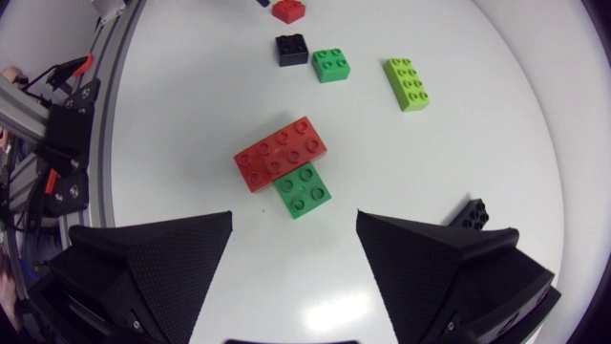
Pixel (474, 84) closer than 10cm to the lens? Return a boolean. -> false
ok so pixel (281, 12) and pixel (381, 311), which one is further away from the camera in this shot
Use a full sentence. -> Of pixel (281, 12) and pixel (381, 311), the more remote from the camera is pixel (281, 12).
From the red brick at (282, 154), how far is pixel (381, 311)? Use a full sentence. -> Taking depth into account, the red brick at (282, 154) and pixel (381, 311) are 18cm apart.
